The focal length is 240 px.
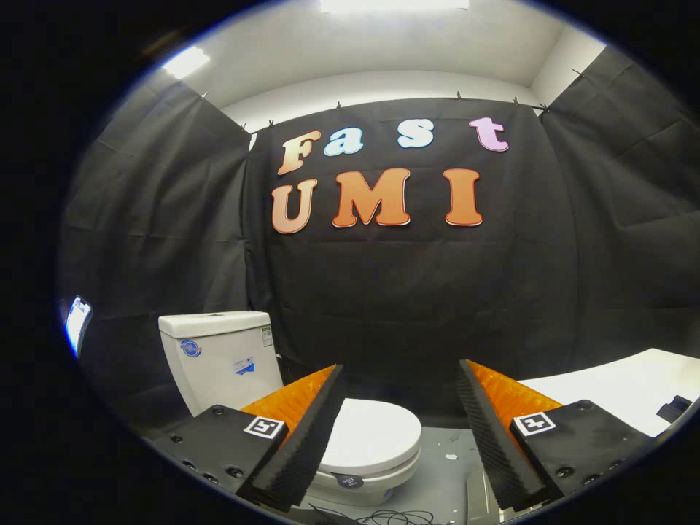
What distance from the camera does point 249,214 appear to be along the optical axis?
145.2 cm

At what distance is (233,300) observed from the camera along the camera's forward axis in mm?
1285

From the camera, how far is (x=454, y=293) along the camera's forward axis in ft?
3.07

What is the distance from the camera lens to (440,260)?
97.1 centimetres

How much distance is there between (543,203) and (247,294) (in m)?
1.74

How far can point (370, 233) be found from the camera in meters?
1.11

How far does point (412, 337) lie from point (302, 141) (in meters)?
1.51

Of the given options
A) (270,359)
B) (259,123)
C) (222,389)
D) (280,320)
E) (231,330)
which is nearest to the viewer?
(222,389)

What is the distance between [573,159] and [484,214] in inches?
29.67

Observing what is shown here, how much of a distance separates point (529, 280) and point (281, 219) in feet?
4.44

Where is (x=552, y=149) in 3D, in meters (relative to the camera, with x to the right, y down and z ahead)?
(1.094, -0.796, 0.849)

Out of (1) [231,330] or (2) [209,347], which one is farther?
(1) [231,330]

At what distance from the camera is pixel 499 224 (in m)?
0.91

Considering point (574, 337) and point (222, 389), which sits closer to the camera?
point (222, 389)

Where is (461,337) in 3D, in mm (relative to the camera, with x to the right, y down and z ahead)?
(474, 376, 906)

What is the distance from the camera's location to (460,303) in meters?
0.92

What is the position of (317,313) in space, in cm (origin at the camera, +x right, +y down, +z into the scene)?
(-17.4, 29.8, 120.0)

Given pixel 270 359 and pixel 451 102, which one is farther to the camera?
pixel 451 102

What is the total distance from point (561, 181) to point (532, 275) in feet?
2.13

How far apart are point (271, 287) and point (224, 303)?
1.038 feet

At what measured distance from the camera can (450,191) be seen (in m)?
1.00

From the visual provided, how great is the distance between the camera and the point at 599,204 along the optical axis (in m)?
0.67

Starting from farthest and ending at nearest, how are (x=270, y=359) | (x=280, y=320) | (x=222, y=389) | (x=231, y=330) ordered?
(x=280, y=320) → (x=270, y=359) → (x=231, y=330) → (x=222, y=389)
